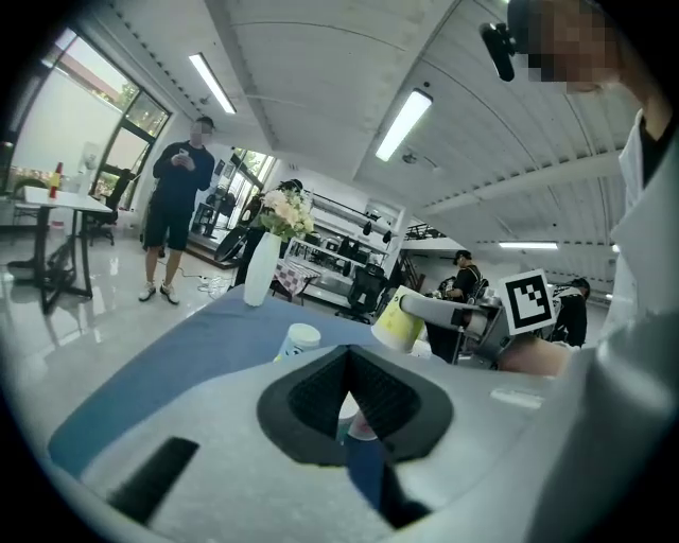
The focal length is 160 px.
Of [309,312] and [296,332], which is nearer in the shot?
[296,332]

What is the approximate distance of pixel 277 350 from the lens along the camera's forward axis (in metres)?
0.290

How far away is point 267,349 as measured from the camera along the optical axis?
11.04 inches

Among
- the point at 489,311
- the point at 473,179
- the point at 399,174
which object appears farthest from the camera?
the point at 399,174

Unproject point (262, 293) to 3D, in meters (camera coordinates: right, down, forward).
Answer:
(-0.235, 0.070, 0.425)

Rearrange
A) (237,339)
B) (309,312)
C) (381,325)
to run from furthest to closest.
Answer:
(309,312), (237,339), (381,325)

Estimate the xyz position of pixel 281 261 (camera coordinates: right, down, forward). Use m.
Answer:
(-0.855, -0.101, 2.076)

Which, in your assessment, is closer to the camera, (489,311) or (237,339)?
(489,311)

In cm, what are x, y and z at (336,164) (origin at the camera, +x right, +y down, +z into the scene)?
(-17.7, -231.3, 317.5)

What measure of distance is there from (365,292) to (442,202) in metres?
2.560

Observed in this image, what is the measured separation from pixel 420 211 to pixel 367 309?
2773mm

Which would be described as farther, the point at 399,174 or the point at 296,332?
the point at 399,174

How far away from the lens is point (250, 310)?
391 mm

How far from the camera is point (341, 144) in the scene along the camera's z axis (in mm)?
2443

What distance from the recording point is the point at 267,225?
0.400 meters

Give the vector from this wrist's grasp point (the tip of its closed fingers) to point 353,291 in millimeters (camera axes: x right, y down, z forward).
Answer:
(136, 302, 2409)

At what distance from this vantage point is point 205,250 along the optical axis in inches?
105.36

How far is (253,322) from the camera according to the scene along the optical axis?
1.120ft

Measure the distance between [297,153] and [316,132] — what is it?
0.983 meters

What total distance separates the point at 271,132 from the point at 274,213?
11.746 ft

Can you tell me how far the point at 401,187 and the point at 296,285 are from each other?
2996mm

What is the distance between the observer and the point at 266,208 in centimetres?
38.1

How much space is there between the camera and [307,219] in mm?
450

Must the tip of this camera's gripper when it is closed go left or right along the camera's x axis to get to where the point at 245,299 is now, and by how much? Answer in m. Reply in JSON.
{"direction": "left", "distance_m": 0.292}

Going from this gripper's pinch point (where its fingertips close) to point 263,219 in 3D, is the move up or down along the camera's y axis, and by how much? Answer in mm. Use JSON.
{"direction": "up", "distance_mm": 184}

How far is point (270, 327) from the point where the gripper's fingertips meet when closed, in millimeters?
325

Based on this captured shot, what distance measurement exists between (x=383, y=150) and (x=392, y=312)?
232.2 centimetres
